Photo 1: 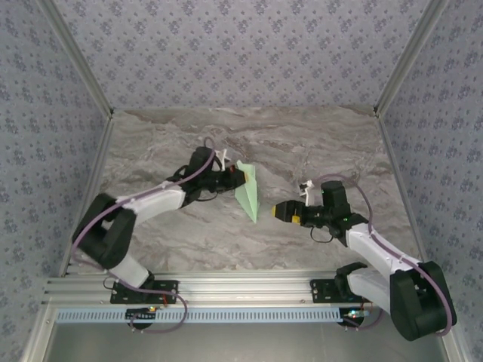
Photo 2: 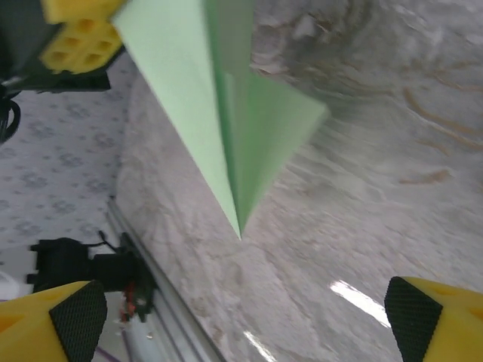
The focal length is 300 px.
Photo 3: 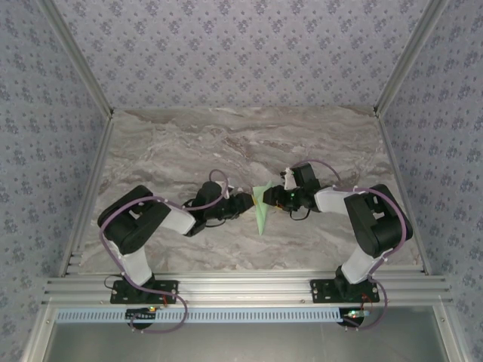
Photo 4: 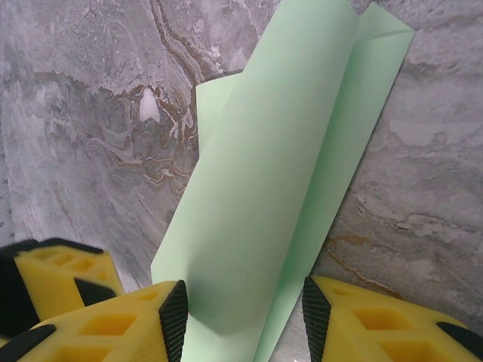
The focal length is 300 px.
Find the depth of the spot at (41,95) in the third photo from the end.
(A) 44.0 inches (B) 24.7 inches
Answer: (B)
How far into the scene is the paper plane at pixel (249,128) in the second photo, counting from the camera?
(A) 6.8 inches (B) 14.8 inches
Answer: (A)
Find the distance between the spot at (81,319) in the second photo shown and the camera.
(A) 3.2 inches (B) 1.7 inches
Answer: (A)
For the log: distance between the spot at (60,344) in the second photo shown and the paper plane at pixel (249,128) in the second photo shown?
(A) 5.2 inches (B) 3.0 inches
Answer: (A)
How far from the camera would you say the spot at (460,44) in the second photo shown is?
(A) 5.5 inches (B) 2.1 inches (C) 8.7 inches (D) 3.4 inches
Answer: (A)
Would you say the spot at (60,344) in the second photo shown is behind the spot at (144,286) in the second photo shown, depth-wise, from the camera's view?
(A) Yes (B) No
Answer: (B)
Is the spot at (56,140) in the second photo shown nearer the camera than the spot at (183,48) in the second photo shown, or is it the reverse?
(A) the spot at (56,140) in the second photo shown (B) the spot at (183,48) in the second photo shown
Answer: (B)
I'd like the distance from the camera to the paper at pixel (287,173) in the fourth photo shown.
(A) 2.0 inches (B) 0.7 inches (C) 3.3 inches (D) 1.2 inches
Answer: (C)
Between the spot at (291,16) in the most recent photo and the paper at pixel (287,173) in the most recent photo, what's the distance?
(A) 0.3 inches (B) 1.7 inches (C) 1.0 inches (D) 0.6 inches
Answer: (B)
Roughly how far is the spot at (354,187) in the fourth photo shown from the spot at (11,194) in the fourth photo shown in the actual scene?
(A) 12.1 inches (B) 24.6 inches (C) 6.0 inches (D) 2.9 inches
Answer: (B)
